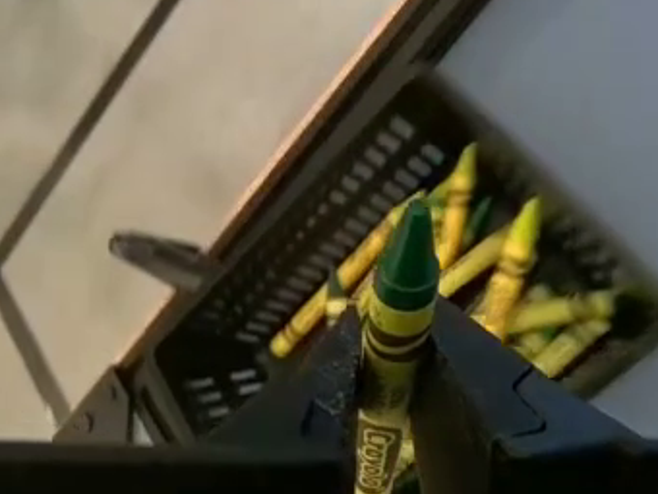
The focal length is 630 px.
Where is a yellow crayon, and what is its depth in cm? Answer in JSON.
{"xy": [461, 179], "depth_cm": 22.3}
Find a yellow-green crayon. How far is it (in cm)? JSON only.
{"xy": [581, 308], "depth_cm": 19.7}
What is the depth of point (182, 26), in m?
1.578
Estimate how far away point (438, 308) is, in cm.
9.9
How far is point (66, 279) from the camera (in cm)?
161.7
